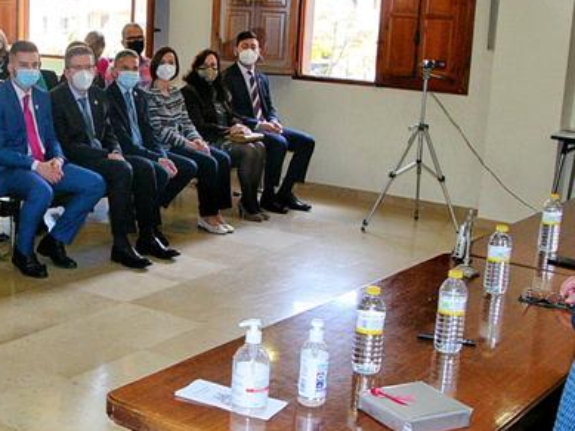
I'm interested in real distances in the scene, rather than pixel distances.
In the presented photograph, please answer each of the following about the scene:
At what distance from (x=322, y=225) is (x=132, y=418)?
571 cm

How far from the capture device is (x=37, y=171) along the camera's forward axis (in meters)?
6.06

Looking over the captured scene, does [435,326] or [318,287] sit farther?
[318,287]

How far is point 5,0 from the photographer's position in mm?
10652

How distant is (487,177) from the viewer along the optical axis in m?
8.39

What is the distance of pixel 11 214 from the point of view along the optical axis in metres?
6.33

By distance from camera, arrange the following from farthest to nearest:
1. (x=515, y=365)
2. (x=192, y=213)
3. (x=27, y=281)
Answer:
(x=192, y=213), (x=27, y=281), (x=515, y=365)

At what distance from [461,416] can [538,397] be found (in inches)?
11.8

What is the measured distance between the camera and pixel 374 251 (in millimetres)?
7067

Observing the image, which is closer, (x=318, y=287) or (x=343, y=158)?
(x=318, y=287)

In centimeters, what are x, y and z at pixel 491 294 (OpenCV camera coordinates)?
(62, 25, 332)

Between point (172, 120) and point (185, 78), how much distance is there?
596 millimetres

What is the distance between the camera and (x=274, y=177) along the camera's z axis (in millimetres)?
8234

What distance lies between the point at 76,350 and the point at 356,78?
4989 millimetres

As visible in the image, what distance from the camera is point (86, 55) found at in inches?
255

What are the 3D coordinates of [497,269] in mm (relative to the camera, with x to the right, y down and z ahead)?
(640, 171, 3322)

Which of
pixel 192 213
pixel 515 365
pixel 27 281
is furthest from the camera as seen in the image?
pixel 192 213

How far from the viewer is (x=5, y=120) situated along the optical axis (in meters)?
6.01

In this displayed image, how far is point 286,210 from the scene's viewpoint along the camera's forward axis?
26.9 feet

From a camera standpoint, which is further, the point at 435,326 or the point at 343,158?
the point at 343,158

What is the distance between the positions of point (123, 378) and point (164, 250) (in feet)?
7.27

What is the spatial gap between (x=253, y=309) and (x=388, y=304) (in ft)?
8.33

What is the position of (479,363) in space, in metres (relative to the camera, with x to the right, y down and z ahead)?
(0.47, 0.38, 2.66)
